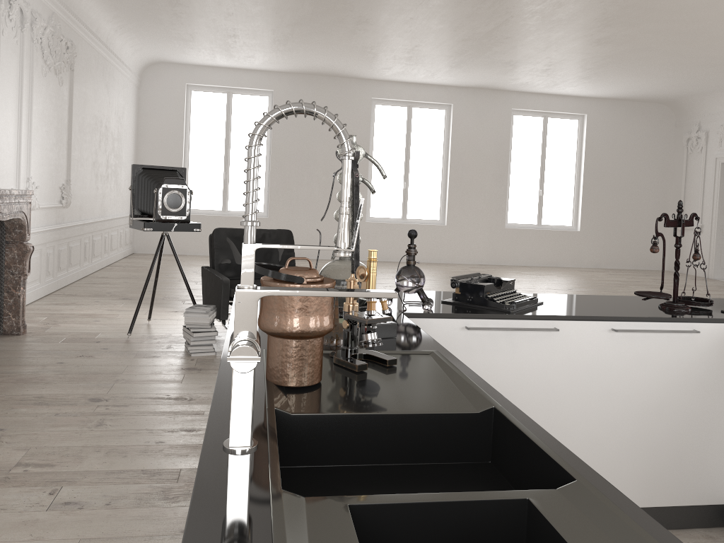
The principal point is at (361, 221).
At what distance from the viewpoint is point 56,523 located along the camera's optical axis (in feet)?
7.90

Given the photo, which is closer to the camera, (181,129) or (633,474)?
(633,474)

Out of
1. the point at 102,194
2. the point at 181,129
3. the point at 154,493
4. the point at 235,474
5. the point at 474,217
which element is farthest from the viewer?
the point at 474,217

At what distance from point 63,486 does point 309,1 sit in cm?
672

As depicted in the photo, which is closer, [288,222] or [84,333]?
[84,333]

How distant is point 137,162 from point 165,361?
855 centimetres

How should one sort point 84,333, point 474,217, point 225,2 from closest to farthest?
1. point 84,333
2. point 225,2
3. point 474,217

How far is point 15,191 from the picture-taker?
16.4 ft

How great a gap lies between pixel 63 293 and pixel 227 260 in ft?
9.26

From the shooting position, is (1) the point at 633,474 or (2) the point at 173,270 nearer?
(1) the point at 633,474

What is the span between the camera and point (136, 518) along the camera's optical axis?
247 cm

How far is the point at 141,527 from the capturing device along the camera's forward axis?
7.90ft

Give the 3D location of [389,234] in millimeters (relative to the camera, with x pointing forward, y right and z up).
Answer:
(13367, 597, -275)

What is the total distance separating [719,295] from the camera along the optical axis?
1031cm

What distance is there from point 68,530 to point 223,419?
66.2 inches

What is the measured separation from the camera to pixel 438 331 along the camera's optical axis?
238cm

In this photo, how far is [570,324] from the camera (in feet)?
8.10

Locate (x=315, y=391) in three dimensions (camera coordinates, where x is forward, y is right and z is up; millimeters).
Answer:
(1370, -101, -372)

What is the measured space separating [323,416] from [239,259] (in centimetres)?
483

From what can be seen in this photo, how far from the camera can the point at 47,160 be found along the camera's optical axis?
7151 mm

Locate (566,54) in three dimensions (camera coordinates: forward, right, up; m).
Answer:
(10.15, 3.32, 2.72)

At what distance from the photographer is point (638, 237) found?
47.1ft

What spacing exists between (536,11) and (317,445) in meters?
7.83
